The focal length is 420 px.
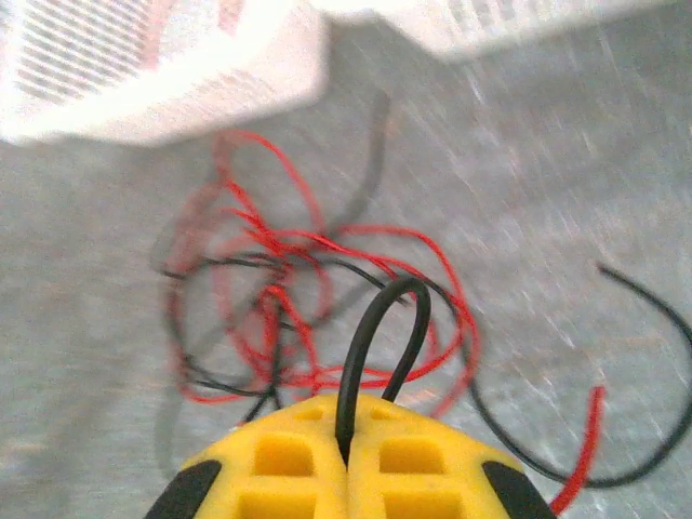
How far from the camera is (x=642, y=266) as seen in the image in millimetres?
203

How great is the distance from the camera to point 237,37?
20.5 centimetres

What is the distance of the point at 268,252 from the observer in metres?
0.305

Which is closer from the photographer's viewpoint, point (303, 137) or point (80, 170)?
point (303, 137)

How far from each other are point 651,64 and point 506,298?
0.465ft

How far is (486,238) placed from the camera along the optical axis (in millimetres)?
239

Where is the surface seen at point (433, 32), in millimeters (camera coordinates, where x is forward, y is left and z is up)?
(223, -44, 118)

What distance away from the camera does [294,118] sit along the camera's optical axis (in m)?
0.316

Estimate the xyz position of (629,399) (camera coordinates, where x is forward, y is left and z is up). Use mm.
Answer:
(196, -131, -67)

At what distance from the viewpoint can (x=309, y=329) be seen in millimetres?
280

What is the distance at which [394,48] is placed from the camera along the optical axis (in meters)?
0.288

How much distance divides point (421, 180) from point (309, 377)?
0.145 meters

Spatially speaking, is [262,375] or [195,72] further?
[262,375]

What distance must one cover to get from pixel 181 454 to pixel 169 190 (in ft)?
0.701

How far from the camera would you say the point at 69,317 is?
399 mm

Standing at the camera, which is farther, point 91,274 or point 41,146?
point 41,146

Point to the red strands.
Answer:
[292, 314]

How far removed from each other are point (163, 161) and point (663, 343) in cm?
38.2
